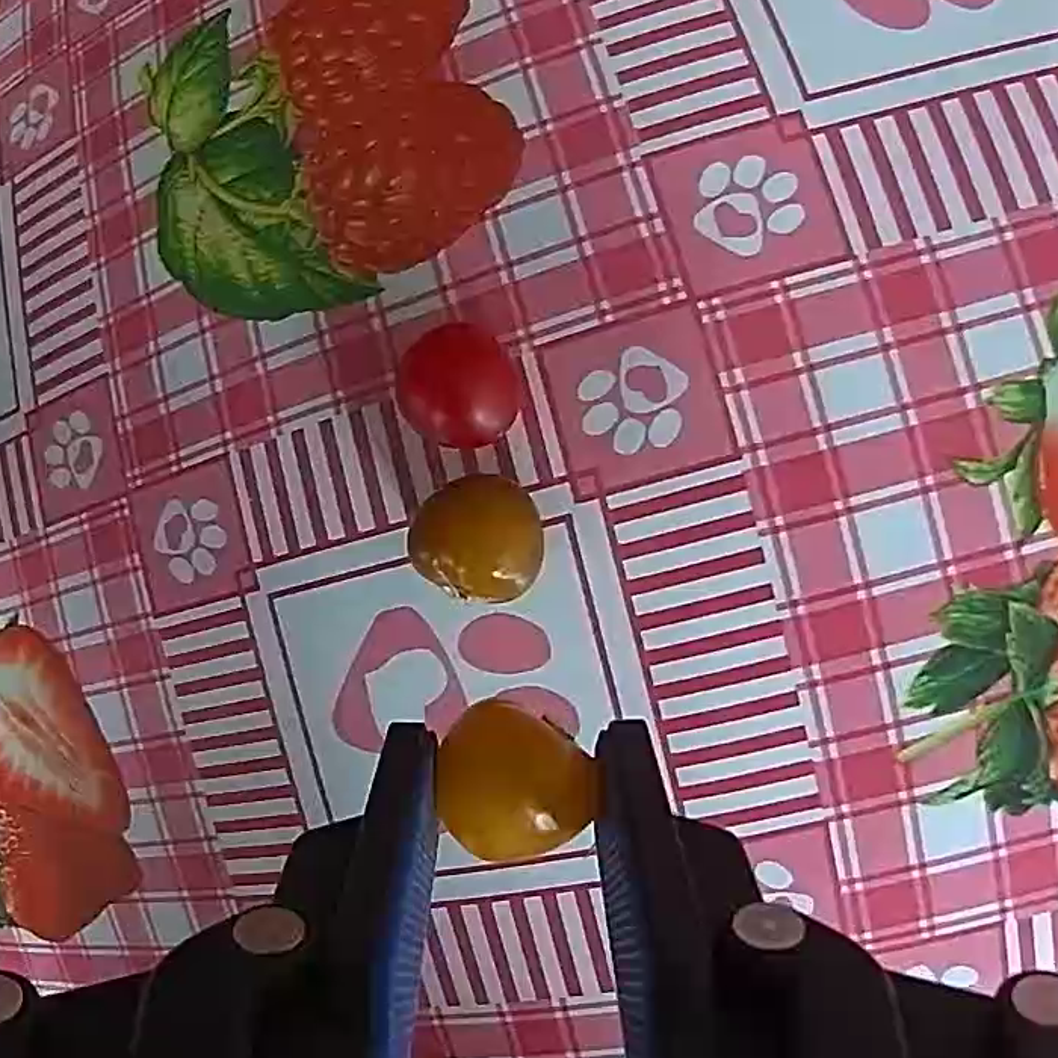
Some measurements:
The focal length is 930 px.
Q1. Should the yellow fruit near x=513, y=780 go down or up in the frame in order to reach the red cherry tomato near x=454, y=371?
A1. up

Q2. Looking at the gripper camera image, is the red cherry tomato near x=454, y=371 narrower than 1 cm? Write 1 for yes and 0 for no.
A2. 0

